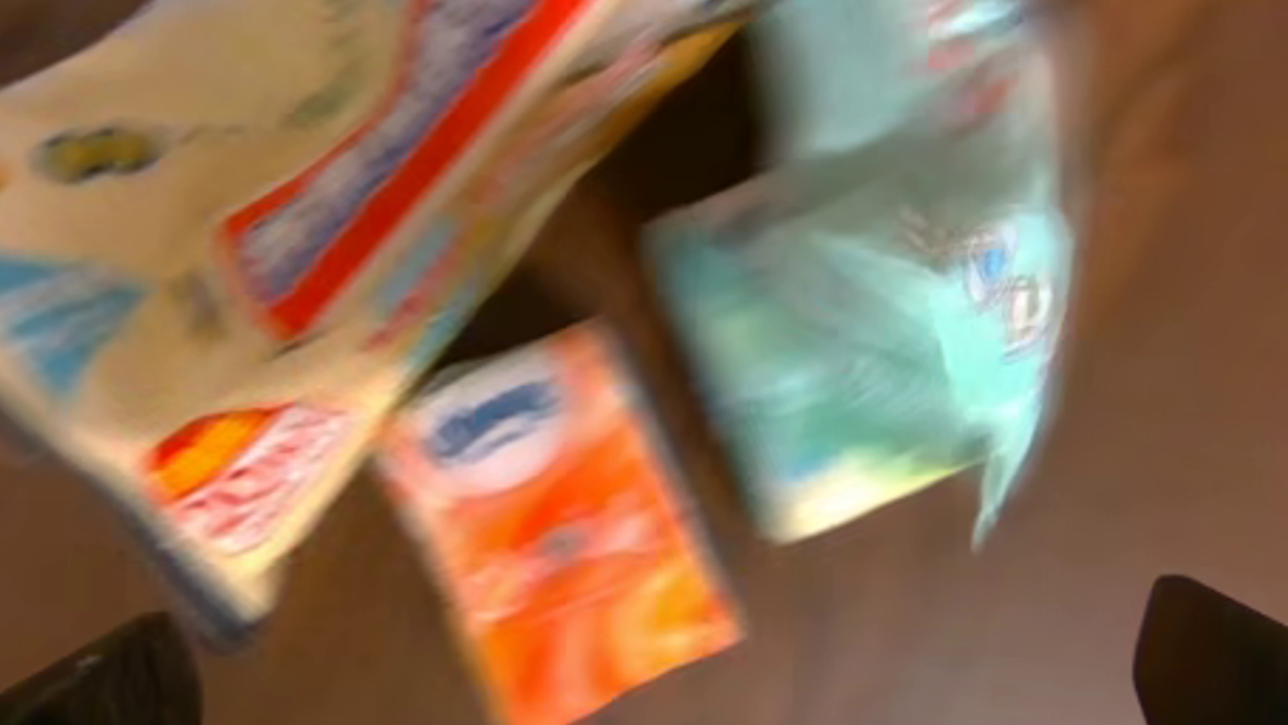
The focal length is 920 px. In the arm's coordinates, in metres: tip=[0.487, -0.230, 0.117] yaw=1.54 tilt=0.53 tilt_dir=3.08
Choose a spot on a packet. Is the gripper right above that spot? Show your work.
Packet: pixel (527, 477)
Where the gripper would land: (641, 566)
Gap right in the picture ≈ -0.023 m
Gap up in the picture ≈ 0.018 m
Picture right, in the arm's axes = (cos(yaw), sin(yaw)) = (cos(1.54), sin(1.54)) = (0.031, 1.000)
Picture up, in the arm's axes = (-sin(yaw), cos(yaw)) = (-1.000, 0.031)
Move = gap right * picture right + gap up * picture up = -0.023 * (0.031, 1.000) + 0.018 * (-1.000, 0.031) = (-0.019, -0.022) m
Target = tip + move = (0.487, -0.230) + (-0.019, -0.022) = (0.468, -0.252) m
Distance to move = sqrt((-0.019)^2 + (-0.022)^2) = 0.029 m
Lined up (within 0.02 m)? 0.029 >= 0.02, so no
